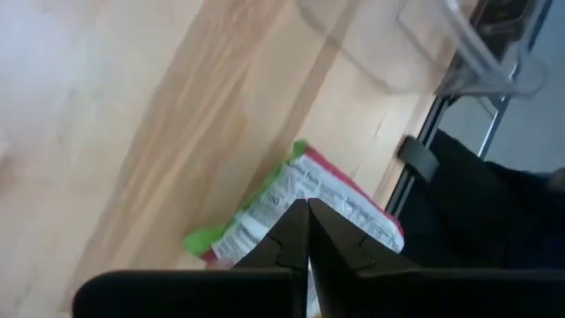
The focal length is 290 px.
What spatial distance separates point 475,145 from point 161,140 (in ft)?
6.613

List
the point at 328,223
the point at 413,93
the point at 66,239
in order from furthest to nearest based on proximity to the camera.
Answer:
the point at 413,93 → the point at 66,239 → the point at 328,223

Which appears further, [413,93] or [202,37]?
[413,93]

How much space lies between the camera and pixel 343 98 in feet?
0.820

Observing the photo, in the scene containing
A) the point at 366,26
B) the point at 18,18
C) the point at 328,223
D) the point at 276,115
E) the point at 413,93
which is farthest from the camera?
the point at 413,93

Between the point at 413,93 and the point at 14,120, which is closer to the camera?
the point at 14,120

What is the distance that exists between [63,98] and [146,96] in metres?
0.043

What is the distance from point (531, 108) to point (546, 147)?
15.13 inches

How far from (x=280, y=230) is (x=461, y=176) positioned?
780 millimetres

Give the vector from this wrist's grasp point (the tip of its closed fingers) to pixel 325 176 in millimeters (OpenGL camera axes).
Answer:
(18, 9, -86)

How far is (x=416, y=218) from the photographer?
73.4 centimetres

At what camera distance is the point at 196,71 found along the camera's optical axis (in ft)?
0.630

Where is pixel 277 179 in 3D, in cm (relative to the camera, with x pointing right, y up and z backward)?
(-0.4, -1.2, -19.5)

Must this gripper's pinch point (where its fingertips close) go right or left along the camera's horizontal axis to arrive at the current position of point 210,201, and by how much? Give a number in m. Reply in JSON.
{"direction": "left", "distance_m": 0.063}

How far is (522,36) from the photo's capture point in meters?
0.269

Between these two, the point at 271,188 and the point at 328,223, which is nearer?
the point at 328,223

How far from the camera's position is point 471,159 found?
0.751 metres

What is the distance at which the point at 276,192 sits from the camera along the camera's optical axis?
19.2 cm

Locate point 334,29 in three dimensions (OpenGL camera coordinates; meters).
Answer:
(0.041, 0.110, -0.237)

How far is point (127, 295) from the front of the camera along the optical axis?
35 mm

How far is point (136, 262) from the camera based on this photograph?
0.189 metres

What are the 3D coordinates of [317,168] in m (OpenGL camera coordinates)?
(0.023, -0.005, -0.195)

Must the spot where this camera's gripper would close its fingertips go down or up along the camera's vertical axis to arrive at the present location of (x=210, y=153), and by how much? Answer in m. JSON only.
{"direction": "up", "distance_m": 0.025}

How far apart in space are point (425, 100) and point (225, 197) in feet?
0.744

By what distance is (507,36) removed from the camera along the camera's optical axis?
0.901 feet

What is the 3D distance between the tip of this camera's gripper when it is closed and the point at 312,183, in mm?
84

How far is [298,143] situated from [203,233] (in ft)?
0.303
